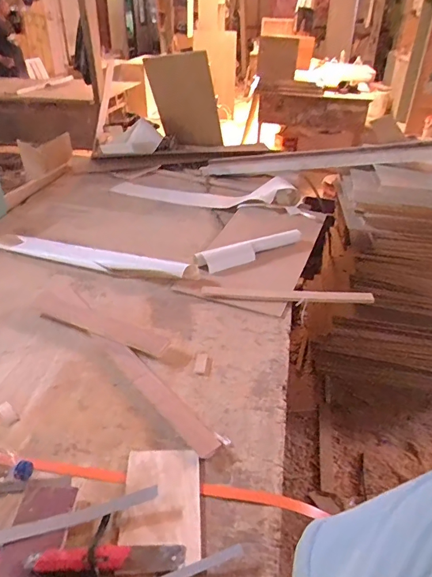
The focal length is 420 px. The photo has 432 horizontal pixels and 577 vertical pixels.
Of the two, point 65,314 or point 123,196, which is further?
point 123,196

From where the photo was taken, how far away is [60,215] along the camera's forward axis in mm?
1889

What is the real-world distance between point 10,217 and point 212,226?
0.888 metres

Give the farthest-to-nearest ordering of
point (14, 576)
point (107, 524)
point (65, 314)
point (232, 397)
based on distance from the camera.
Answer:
point (65, 314)
point (232, 397)
point (107, 524)
point (14, 576)

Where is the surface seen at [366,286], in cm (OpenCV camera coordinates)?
(70.0, -0.9, 194.7)

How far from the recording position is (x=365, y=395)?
2035mm

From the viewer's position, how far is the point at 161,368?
39.37 inches

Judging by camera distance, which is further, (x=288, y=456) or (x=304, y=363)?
(x=304, y=363)

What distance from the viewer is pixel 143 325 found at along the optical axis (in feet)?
3.658

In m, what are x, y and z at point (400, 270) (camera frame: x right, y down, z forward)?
(0.821, -0.081, 1.864)

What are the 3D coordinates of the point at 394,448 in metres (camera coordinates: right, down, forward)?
(0.784, 0.701, 1.831)

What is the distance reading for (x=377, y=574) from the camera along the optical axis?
0.774 ft

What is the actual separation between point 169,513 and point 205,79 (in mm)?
2434

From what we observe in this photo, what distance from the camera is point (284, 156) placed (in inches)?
83.38

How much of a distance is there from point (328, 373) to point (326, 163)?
102.1 cm

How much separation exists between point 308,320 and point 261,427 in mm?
1248

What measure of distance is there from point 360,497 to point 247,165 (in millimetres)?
1631

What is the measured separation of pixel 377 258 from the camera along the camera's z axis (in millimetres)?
1855

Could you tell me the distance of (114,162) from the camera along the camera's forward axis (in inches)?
94.81

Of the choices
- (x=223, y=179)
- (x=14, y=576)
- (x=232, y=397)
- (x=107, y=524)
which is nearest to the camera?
(x=14, y=576)

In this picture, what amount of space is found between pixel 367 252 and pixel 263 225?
50.5cm

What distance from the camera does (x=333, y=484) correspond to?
166.1 centimetres

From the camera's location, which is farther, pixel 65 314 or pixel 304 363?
pixel 304 363
